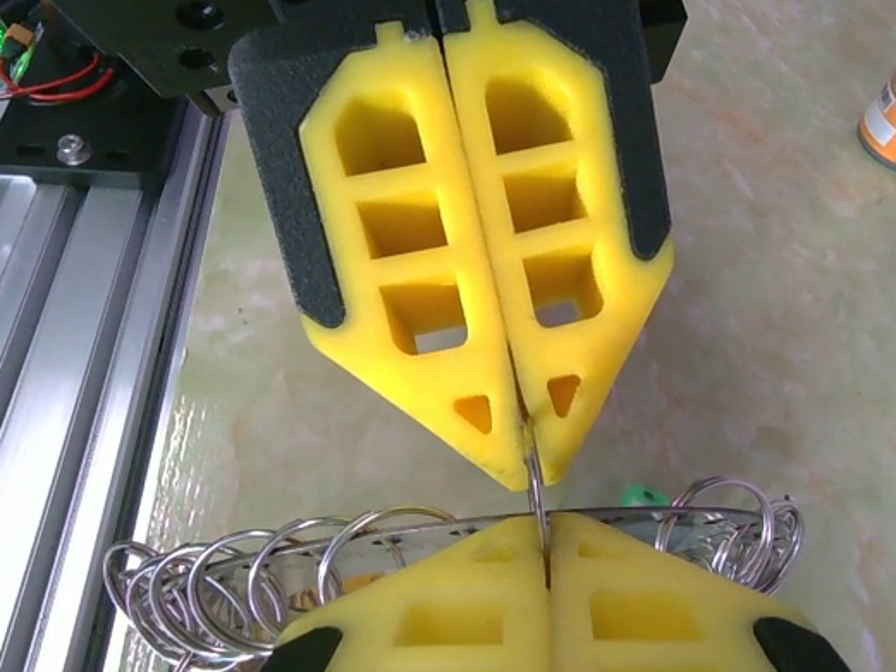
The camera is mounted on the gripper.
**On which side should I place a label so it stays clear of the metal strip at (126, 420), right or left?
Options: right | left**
right

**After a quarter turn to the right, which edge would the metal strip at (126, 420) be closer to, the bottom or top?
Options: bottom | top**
top

